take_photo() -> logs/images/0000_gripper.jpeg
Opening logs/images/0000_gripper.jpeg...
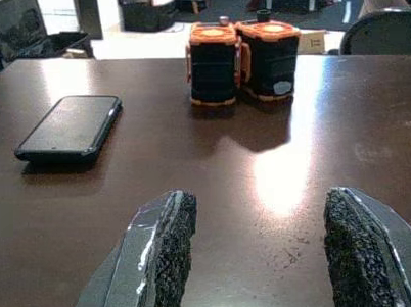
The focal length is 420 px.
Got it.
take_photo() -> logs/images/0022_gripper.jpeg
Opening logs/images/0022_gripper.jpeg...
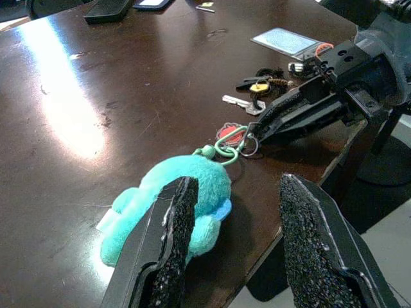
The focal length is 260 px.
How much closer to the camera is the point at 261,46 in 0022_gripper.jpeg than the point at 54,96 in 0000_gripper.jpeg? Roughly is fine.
170 millimetres

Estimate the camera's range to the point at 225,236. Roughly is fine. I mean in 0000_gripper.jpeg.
309 millimetres

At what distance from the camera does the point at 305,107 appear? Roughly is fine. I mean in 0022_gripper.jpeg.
217 millimetres

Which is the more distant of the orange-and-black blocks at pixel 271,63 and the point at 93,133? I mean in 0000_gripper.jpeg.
The orange-and-black blocks at pixel 271,63

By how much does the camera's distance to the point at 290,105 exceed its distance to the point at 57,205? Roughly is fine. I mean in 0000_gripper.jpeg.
172 millimetres

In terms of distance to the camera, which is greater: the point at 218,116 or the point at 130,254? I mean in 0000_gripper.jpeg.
The point at 218,116

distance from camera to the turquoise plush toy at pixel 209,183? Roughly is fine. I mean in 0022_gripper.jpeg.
173 millimetres

